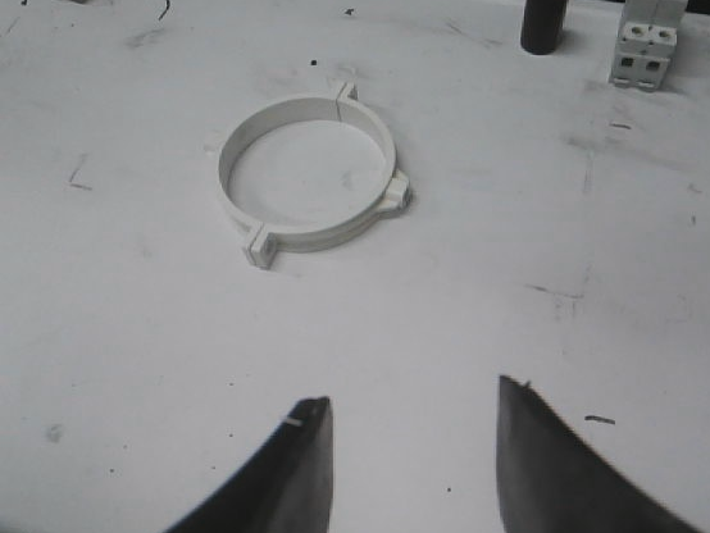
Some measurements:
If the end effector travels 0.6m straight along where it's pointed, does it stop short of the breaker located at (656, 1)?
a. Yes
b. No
b
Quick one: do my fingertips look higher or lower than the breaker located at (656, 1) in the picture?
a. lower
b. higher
a
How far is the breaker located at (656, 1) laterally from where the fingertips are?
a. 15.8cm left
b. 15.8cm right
b
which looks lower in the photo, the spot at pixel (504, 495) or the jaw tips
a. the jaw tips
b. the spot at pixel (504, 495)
b
